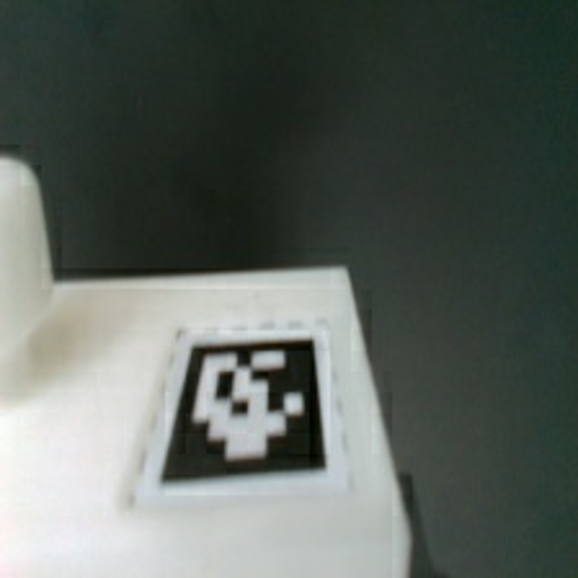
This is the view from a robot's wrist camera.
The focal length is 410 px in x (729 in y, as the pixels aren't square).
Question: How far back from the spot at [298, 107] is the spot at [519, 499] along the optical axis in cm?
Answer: 3.4

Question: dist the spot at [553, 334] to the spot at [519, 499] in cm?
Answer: 3.9

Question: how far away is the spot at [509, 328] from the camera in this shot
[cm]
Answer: 14.2

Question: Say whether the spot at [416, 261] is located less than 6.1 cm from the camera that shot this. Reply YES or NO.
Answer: NO.

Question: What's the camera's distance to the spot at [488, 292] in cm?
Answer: 13.9

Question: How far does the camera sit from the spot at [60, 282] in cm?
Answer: 13.0

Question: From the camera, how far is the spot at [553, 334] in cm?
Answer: 14.3

